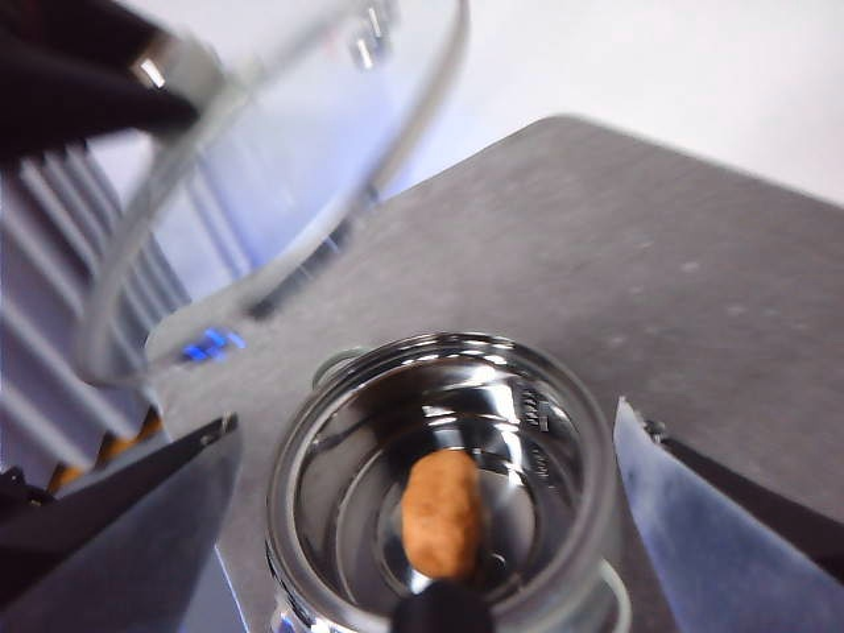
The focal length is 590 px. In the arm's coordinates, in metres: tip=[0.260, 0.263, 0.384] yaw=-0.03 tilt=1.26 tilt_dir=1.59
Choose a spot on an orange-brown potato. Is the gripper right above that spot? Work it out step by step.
Orange-brown potato: at (442, 518)
Going straight down, the gripper lands: below the image
Error right in the image ≈ -0.026 m
Error up in the image ≈ 0.137 m
Image right, in the arm's axes = (cos(yaw), sin(yaw)) = (cos(-0.03), sin(-0.03)) = (1.000, -0.030)
Image up, in the arm's axes = (-sin(yaw), cos(yaw)) = (0.030, 1.000)
Move = error right × image right + error up × image up = -0.026 × (1.000, -0.030) + 0.137 × (0.030, 1.000) = (-0.022, 0.138) m
Goal = tip + move = (0.260, 0.263) + (-0.022, 0.138) = (0.238, 0.401) m
Distance to move = √((-0.022)² + 0.138²) = 0.140 m
Lined up (within 0.02 m)? 0.140 ≥ 0.02, so no
